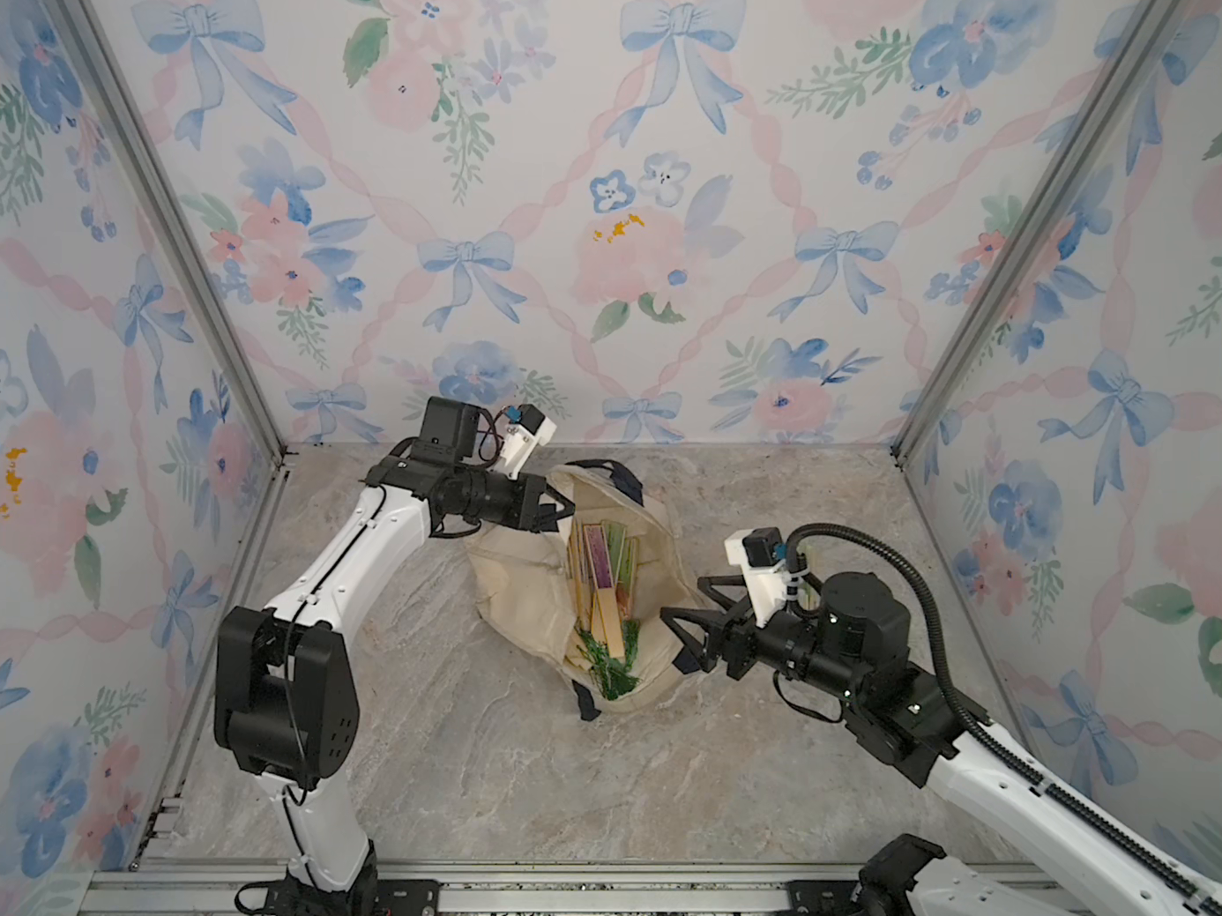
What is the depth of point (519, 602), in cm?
92.3
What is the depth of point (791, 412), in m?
1.217
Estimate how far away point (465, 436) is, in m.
0.721
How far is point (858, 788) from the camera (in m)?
0.854
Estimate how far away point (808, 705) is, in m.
0.924
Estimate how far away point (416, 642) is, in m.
0.985
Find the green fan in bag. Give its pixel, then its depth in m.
(615, 675), 0.922 m
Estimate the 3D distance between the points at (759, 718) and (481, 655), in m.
0.403
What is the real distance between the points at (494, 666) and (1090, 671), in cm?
78.5
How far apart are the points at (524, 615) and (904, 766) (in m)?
0.497
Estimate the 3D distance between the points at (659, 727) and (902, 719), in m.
0.407
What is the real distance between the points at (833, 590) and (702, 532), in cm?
54.5
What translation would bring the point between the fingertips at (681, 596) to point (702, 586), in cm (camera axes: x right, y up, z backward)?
2.9, 0.8, -2.3
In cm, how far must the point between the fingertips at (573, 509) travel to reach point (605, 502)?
4.1
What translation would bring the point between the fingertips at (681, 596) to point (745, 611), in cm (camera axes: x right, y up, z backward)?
4.9, -0.5, 7.9
